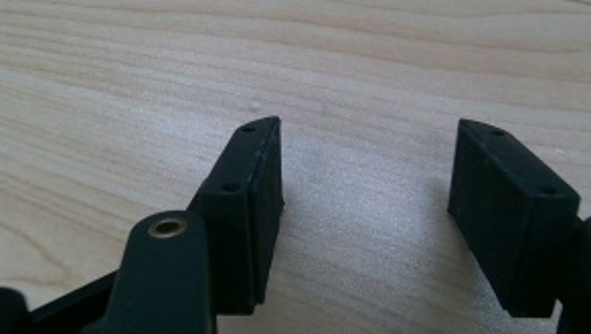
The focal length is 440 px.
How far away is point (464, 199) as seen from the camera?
8.7 cm

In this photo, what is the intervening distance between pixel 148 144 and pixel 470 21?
10.4cm

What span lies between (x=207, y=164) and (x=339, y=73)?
0.046 m

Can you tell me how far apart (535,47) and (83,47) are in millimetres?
140

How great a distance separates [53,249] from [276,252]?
0.054 m

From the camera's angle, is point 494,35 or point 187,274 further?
point 494,35

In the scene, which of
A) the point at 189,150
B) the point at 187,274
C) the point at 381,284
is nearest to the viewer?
the point at 187,274

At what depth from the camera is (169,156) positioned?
12.1 cm

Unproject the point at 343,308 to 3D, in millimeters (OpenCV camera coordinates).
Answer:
(11, 31, 99)

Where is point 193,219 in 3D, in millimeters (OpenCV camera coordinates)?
(-15, 8, 69)

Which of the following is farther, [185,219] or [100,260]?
[100,260]

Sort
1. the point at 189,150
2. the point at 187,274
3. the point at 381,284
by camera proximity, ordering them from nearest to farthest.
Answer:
the point at 187,274 < the point at 381,284 < the point at 189,150

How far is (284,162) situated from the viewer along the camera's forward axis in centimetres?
11.8

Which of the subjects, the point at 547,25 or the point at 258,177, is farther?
the point at 547,25

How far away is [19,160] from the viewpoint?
0.124m

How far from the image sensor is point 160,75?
0.133 meters

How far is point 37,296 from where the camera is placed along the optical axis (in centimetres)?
10.6

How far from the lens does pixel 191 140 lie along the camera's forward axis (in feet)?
0.401

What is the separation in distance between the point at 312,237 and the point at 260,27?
7.1 cm

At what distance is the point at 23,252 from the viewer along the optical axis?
0.368 feet

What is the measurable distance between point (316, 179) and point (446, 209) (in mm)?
33

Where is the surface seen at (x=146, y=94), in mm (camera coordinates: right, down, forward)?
(-43, -21, 131)

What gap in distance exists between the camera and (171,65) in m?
0.134
